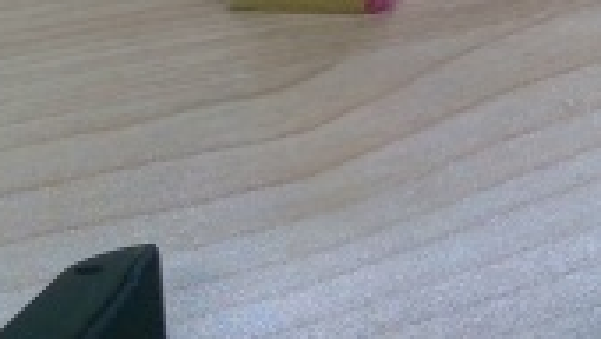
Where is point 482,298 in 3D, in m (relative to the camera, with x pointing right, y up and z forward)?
(0.027, -0.019, 0.111)

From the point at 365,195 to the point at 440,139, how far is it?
0.017m

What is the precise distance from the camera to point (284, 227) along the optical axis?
0.119 metres

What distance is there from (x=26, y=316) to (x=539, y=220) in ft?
0.253

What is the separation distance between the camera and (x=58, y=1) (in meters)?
0.150

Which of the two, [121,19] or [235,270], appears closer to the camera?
[235,270]

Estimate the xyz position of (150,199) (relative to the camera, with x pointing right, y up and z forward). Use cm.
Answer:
(-2.4, -0.5, 12.4)

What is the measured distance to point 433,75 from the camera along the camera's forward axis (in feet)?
0.444

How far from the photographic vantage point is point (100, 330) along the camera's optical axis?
74 mm

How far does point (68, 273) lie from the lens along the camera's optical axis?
3.35 inches

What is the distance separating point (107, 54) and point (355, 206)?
5.4 cm

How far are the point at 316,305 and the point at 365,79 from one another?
0.044m

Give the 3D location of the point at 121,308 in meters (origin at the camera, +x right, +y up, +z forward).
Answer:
(-0.018, -0.014, 0.079)

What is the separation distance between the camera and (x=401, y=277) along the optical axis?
0.373 feet

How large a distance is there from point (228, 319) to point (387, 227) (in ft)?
0.093

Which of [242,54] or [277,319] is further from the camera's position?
[242,54]

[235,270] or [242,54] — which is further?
[242,54]

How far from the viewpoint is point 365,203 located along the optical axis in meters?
0.121

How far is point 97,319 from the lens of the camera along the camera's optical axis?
0.075 meters

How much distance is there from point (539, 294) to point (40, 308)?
0.070 m

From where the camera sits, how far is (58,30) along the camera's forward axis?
14.5 cm
